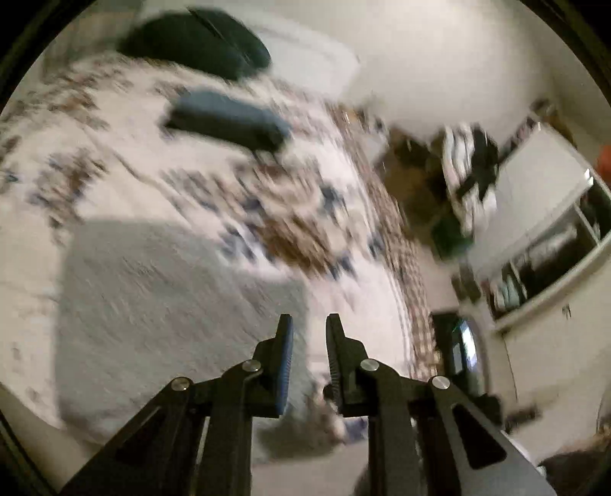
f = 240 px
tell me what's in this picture a black gripper is held in front of a bed with a floral cover, with a grey cloth and some darker folded items on it, and white cabinets and clothes off to the right.
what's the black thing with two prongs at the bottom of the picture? a robot gripper
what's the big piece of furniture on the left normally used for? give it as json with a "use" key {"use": "sleeping or resting"}
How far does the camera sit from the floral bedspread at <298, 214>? 468 mm
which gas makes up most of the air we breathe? nitrogen
